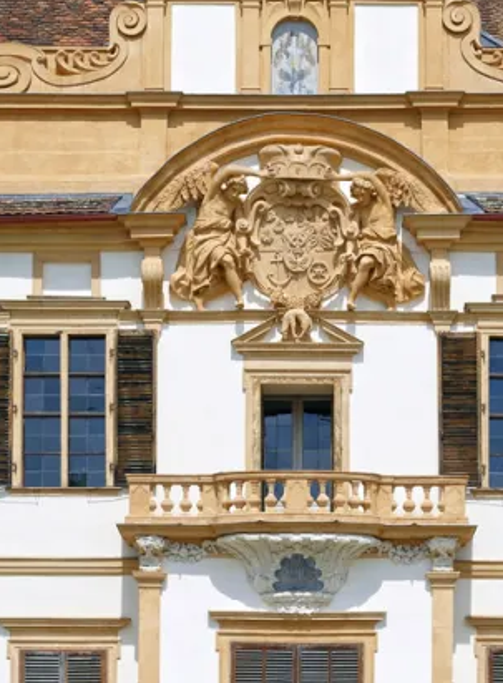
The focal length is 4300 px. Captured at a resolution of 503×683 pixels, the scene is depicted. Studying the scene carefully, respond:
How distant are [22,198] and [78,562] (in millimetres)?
5335

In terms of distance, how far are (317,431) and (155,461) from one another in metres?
2.42

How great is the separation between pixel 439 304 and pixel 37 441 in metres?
6.04

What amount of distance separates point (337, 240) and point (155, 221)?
2615 mm

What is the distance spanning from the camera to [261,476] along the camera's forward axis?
6026cm

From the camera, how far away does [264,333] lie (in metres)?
61.1

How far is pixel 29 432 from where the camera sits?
201 feet

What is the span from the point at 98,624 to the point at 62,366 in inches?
146

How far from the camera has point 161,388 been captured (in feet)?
201

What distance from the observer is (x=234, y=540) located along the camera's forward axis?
6020cm

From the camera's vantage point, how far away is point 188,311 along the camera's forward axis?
61.2 metres

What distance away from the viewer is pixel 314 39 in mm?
62011

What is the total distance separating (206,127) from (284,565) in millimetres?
6465

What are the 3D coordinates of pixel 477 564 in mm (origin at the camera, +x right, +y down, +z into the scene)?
(3203, 3156, 60951)

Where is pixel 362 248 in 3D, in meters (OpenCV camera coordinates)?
(1.58, -1.32, 61.08)

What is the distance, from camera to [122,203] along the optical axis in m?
61.6

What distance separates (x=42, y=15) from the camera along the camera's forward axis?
65705 mm

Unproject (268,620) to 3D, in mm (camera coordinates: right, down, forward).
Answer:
(233, 3921, 60420)
